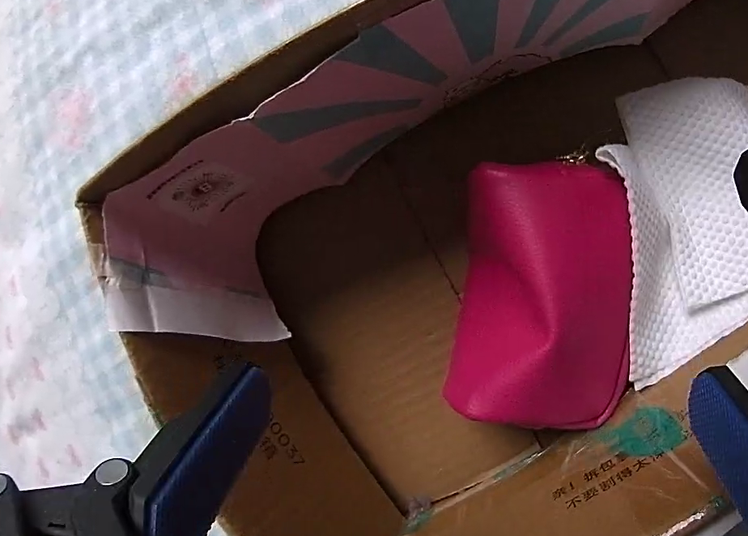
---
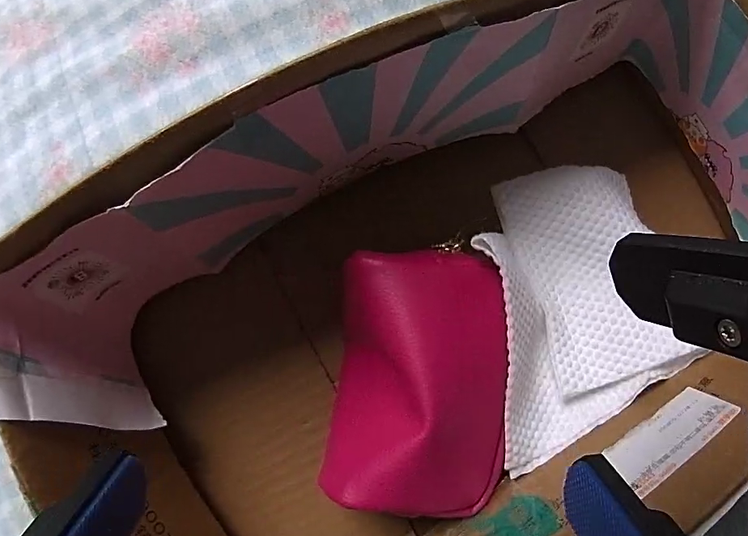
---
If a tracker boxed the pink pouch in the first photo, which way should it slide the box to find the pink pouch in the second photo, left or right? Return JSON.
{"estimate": "left"}

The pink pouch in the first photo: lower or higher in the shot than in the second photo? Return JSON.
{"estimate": "higher"}

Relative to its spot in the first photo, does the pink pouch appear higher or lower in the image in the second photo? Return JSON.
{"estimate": "lower"}

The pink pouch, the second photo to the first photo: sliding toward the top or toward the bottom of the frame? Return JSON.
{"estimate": "toward the top"}

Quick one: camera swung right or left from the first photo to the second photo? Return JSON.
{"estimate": "right"}

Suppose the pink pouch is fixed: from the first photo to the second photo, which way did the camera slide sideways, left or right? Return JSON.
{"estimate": "right"}

